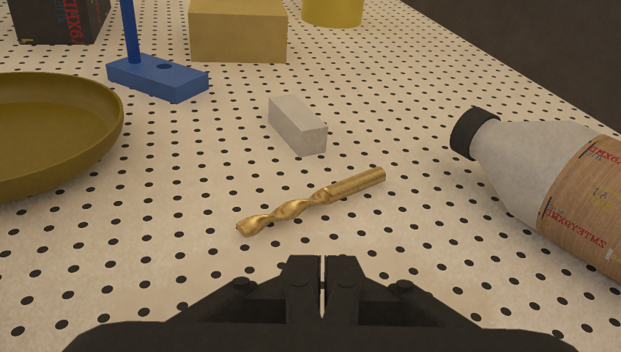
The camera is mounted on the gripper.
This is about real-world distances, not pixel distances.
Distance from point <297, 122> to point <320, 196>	65 millimeters
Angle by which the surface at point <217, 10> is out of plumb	89°
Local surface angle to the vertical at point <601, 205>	24°
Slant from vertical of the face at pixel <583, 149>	62°
